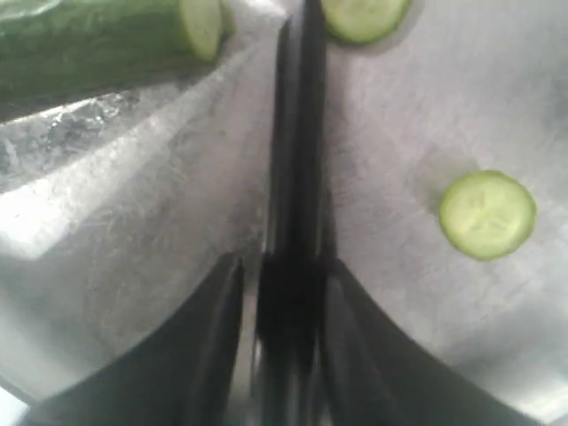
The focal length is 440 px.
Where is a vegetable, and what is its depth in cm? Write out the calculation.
Position in the image: (488, 210)
Endpoints: (455, 181), (519, 246)
Apparent size = √((519 - 455)² + (246 - 181)²) = 91 px
Physical size ≈ 2.2 cm
Distance = focal length × physical size / apparent size = 440 × 2.2 / 91 = 10.6 cm
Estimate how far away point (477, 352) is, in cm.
12.6
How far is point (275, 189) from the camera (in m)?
0.109
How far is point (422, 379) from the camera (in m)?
0.065
